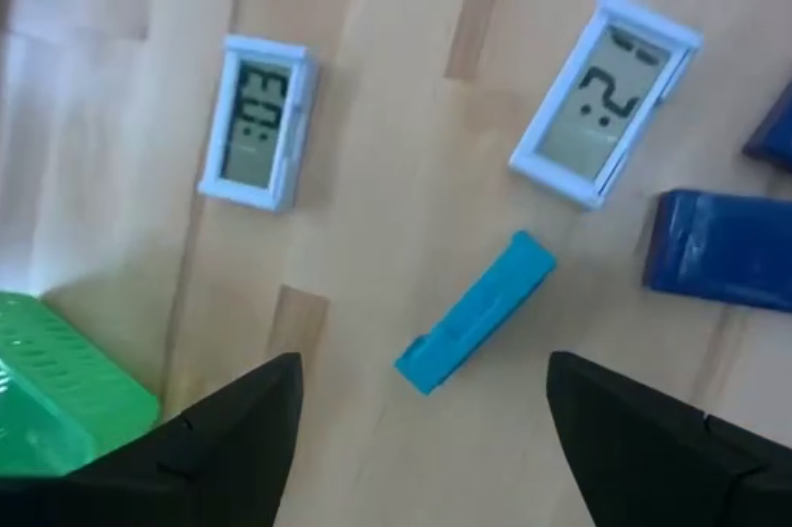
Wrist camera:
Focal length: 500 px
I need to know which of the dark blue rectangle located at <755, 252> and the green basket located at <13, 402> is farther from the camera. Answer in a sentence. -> For the dark blue rectangle located at <755, 252> versus the green basket located at <13, 402>, the deeper object is the green basket.
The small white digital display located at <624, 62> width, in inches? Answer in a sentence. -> The small white digital display located at <624, 62> is approximately 0.9 inches in width.
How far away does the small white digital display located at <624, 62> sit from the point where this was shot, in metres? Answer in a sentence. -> The z-distance from the camera to the small white digital display located at <624, 62> is 0.160 metres.
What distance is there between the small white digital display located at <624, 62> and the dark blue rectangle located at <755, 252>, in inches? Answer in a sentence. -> The small white digital display located at <624, 62> and the dark blue rectangle located at <755, 252> are 2.9 inches apart.
